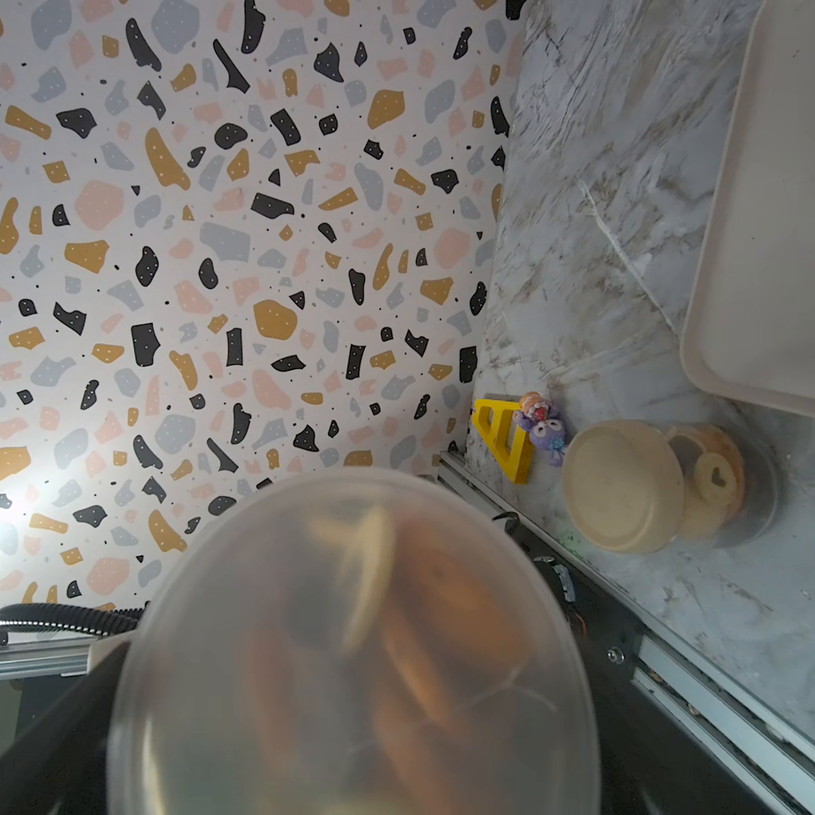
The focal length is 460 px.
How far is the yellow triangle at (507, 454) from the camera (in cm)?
56.9
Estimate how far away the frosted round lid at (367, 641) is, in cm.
8.3
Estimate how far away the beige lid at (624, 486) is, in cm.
29.0
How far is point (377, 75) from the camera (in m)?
0.636
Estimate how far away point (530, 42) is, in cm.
58.1
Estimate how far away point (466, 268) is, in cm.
72.6
